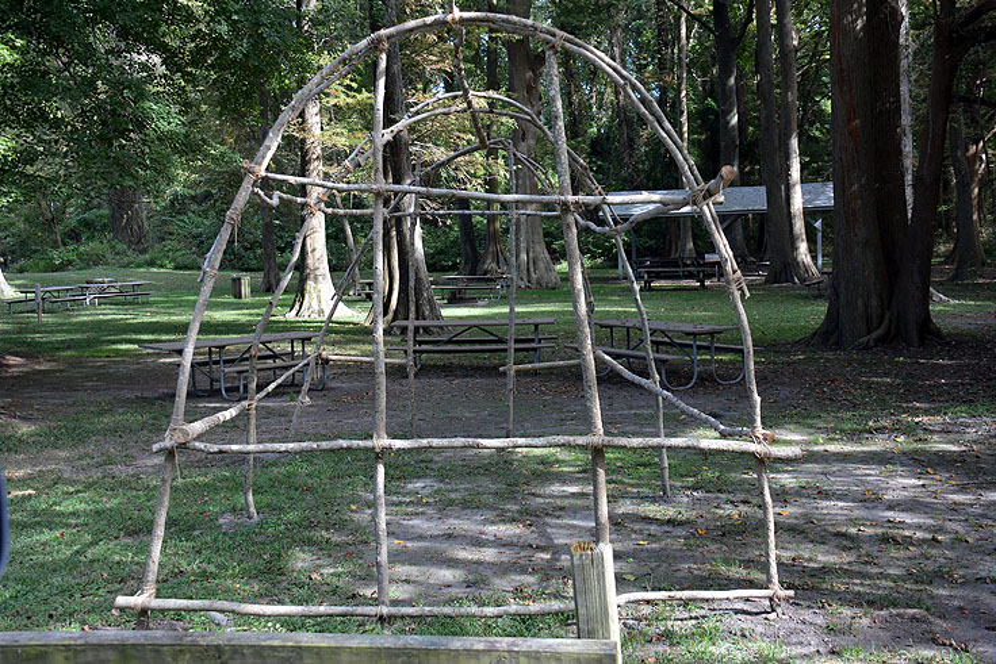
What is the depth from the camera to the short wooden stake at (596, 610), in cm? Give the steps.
Edges: (604, 543), (615, 663)
Real span across the line of sight ~ 33.1 cm
Apparent span = sqrt((615 - 604)**2 + (663 - 543)**2) = 121 px
Focal length ~ 830 px
Depth = focal length * real span / apparent span = 830 * 33.1 / 121 = 227.0 cm
